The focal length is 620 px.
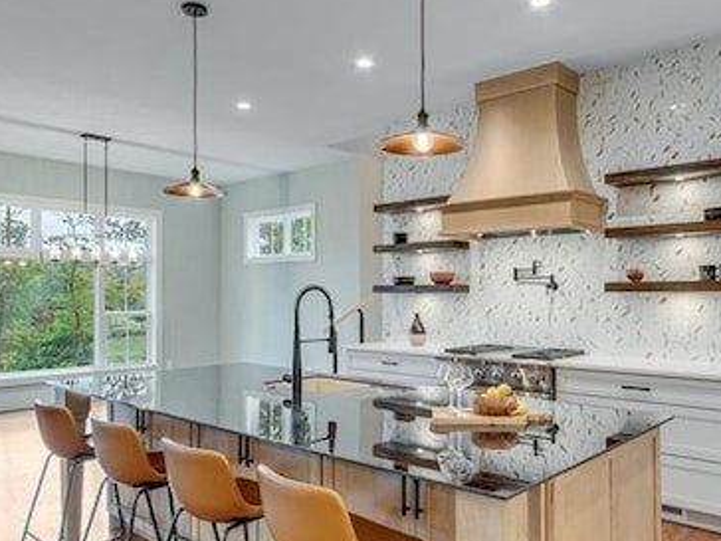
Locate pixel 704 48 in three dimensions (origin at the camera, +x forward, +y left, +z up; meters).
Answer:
(3.96, -2.27, 1.46)

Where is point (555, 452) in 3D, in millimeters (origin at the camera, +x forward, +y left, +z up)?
(1851, -601, -558)

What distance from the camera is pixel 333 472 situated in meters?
2.39

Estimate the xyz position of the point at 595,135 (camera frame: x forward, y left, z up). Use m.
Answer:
(4.51, -1.75, 1.00)

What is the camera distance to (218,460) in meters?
2.14

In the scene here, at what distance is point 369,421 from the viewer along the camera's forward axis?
2.37m

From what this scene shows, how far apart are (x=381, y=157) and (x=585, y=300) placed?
10.9ft

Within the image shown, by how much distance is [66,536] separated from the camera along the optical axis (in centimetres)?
346

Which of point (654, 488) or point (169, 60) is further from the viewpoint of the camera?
point (169, 60)

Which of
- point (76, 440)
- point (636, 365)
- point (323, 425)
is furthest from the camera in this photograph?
point (636, 365)

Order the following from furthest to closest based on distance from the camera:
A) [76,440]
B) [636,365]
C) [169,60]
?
1. [169,60]
2. [636,365]
3. [76,440]

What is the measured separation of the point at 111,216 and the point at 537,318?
5.90 metres

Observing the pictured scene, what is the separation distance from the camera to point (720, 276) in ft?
12.4

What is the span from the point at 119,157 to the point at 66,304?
1.97 m

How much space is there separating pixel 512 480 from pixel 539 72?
351 cm

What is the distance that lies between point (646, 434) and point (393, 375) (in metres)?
3.10

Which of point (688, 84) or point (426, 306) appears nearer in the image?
point (688, 84)

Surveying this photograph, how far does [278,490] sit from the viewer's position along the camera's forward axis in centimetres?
179

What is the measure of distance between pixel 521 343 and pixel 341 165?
377 cm

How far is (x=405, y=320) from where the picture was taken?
596 cm

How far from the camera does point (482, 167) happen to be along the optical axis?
182 inches

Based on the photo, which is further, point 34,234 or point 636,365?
point 34,234

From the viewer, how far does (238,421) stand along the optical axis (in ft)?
7.92
